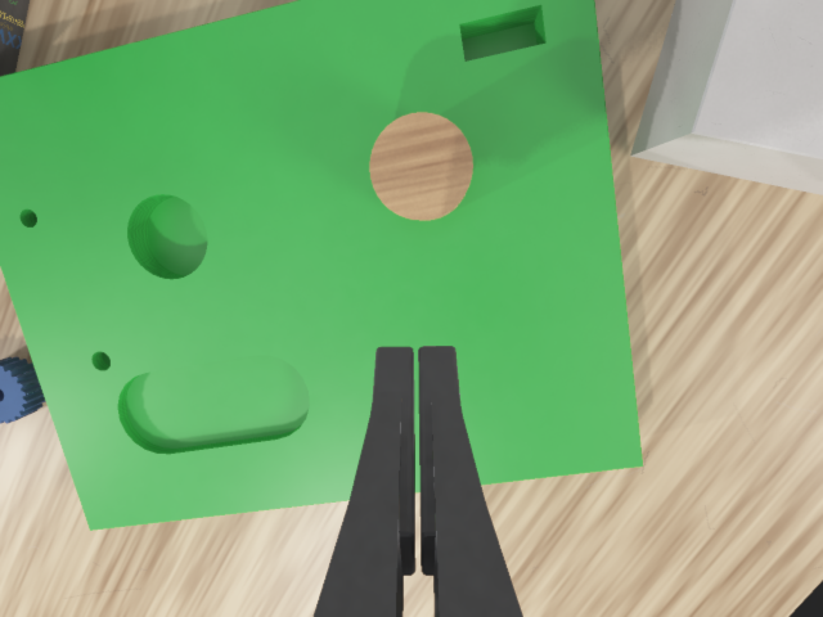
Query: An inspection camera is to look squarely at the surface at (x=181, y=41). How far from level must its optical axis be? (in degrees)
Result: 90
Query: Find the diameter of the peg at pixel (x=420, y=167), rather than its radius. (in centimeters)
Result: 3
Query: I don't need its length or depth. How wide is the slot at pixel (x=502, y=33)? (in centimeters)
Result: 1
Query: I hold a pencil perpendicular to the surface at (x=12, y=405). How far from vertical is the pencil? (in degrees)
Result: 0
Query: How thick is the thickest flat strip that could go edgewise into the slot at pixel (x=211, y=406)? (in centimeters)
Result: 3
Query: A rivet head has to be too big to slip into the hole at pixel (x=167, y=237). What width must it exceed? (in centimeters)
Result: 3
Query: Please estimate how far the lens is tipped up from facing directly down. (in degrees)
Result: 12
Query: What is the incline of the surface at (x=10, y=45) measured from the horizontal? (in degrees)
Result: 90
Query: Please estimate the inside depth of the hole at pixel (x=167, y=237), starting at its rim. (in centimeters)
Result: 1
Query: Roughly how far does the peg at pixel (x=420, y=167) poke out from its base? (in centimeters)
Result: 2
